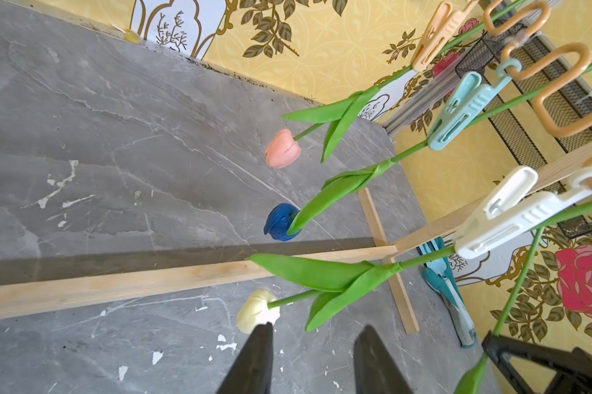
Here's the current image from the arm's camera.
how far ahead of the gripper tips is the light blue peg along its axis
In cm, please.
Answer: 13.9
Tell me if the light blue peg is further right than the fingers.
Answer: Yes
Is the light blue peg higher or lower than the gripper's aim point in the wrist camera, and by what distance? In cm, please.
Answer: 3.8 up
